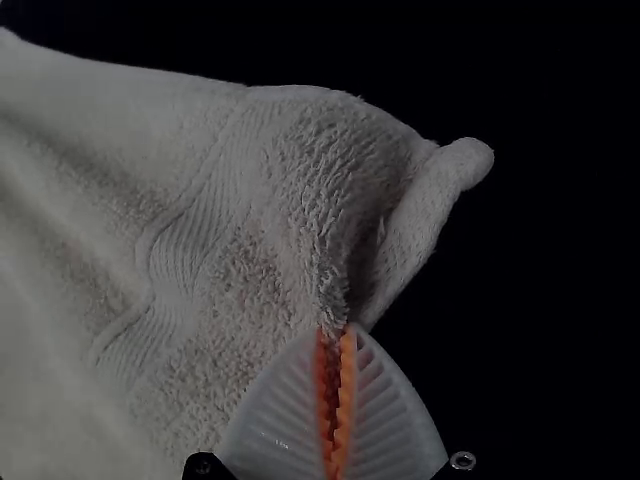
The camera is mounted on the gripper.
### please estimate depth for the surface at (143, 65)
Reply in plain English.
Measured from the camera, the surface at (143, 65) is 27.0cm away.

